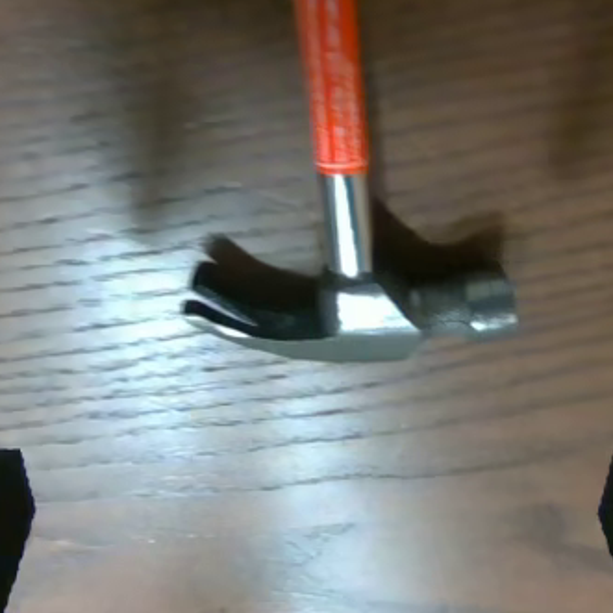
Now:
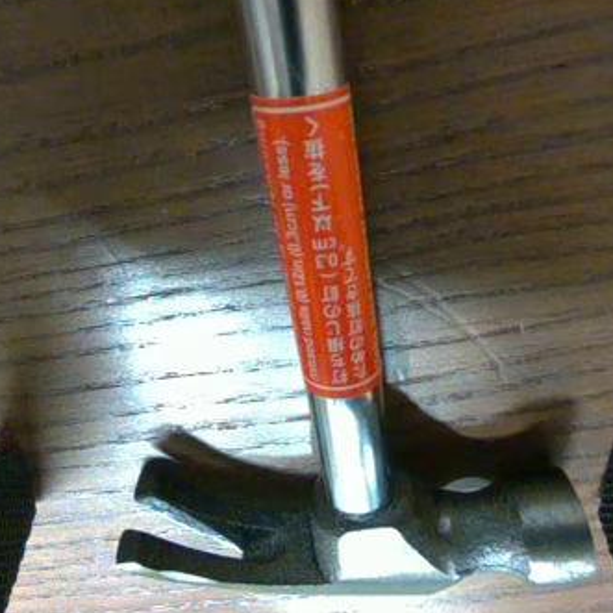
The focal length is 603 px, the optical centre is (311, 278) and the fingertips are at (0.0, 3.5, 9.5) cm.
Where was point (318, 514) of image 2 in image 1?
[323, 290]
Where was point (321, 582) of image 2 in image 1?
[326, 337]
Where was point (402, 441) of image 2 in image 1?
[384, 244]
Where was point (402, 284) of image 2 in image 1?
[382, 116]
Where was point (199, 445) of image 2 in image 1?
[237, 250]
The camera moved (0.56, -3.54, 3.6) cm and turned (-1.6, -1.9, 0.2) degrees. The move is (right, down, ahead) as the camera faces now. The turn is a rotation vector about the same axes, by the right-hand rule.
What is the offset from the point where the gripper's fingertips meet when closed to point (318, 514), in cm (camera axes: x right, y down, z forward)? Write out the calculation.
Same point in image 1: (323, 290)
Lens distortion: small
Corrected for the turn = (323, 290) rotated by (1.6, 1.9, -0.2) degrees = (343, 273)
Parallax in y = 273 - 514 = -241 px
Pixels from centre = 273 - 278 = -5 px
Depth = (focal length * move down - pixels from centre * move ahead) / parallax = (603 * (-3.54) - (-5) * 3.6) / (-241) = (-2134.62 - (-18)) / (-241) = -2116.62 / (-241) = 8.8 cm
Right of the camera = (x - centre x) * depth / focal length = (318 - 311) * 8.8 / 603 = 0.1 cm
Down from the camera = (y - centre y) * depth / focal length = (514 - 278) * 8.8 / 603 = 3.4 cm
From the fingertips = (right, down, depth) - fingertips = (0.1, 3.4, 8.8) - (0.0, 3.5, 9.5) = (0.1, -0.1, -0.7) cm
If I closed now, would that point be between the fingertips? yes
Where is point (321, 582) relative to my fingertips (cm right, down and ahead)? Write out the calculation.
Same point in image 1: (326, 337)
Lens distortion: small
Corrected for the turn = (326, 337) rotated by (1.6, 1.9, -0.2) degrees = (346, 320)
Parallax in y = 320 - 582 = -262 px
Pixels from centre = 320 - 278 = 42 px
Depth = (focal length * move down - pixels from centre * move ahead) / parallax = (603 * (-3.54) - 42 * 3.6) / (-262) = (-2134.62 - 151.2) / (-262) = -2285.82 / (-262) = 8.7 cm
Right of the camera = (x - centre x) * depth / focal length = (321 - 311) * 8.7 / 603 = 0.1 cm
Down from the camera = (y - centre y) * depth / focal length = (582 - 278) * 8.7 / 603 = 4.4 cm
From the fingertips = (right, down, depth) - fingertips = (0.1, 4.4, 8.7) - (0.0, 3.5, 9.5) = (0.1, 0.9, -0.8) cm
If I closed now, would that point be between the fingertips? yes
